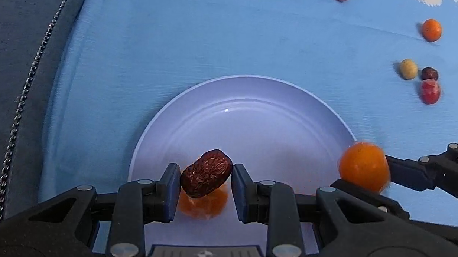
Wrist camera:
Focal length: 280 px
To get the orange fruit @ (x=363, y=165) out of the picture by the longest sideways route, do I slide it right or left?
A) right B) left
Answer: B) left
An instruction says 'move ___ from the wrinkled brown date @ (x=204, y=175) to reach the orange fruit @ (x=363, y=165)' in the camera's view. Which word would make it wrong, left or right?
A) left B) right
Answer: A) left
